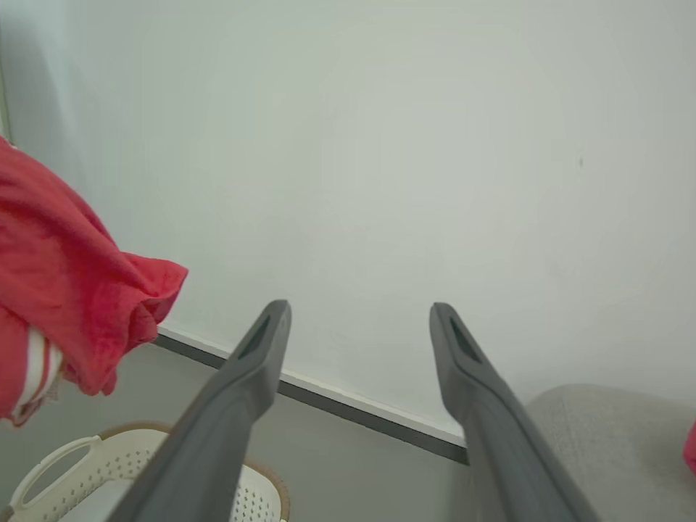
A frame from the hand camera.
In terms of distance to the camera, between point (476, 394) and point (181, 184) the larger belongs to point (181, 184).
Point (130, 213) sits 801 millimetres from the camera.
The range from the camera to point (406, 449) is 695 millimetres.
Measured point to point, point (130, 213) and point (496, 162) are 751 millimetres apart.
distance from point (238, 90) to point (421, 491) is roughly 781 millimetres
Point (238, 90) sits 631 millimetres from the camera.
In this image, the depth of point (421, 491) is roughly 610 millimetres.
